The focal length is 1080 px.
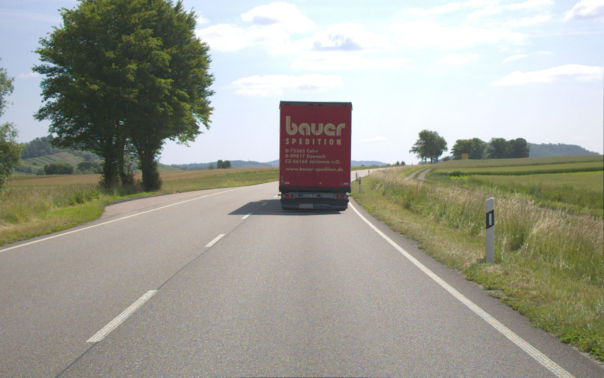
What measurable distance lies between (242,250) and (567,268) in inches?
235

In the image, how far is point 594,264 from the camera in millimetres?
17097

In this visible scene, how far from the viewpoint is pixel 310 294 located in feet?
44.1

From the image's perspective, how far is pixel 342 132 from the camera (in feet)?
123

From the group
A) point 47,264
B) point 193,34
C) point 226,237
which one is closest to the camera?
point 47,264

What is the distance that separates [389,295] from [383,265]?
13.8 ft

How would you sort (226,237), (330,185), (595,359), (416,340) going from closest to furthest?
1. (595,359)
2. (416,340)
3. (226,237)
4. (330,185)

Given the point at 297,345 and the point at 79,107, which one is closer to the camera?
the point at 297,345

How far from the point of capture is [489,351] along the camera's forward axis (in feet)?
30.8

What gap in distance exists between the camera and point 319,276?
1569cm

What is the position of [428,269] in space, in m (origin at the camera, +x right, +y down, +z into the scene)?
(2.02, 1.32, 16.98)

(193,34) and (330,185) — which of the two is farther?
(193,34)

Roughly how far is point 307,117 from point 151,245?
16378 mm

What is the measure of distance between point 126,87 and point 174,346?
55.1 m

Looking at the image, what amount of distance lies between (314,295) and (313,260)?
5171 millimetres

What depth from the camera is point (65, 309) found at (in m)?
11.8

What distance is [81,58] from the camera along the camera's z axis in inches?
2515

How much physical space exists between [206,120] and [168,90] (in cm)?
1335

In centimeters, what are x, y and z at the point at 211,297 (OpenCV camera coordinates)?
(-107, 134, 1298)

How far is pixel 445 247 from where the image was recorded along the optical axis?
21099 millimetres

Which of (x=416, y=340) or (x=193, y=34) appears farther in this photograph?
(x=193, y=34)

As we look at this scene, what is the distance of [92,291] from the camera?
13612 mm

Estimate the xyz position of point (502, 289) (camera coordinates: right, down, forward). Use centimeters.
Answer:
(267, 136, 1424)
